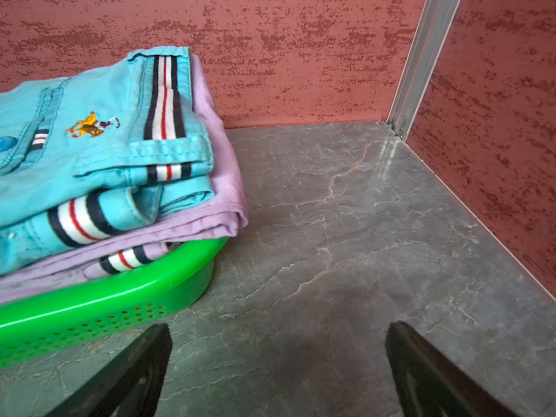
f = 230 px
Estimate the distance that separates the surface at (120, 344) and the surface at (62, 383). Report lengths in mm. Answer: 38
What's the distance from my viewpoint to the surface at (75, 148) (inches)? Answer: 5.6
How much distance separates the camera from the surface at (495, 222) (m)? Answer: 0.300
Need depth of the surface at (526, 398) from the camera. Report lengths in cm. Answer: 15.7
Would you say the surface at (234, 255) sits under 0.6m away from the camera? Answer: yep
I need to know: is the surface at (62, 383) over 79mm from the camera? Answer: yep
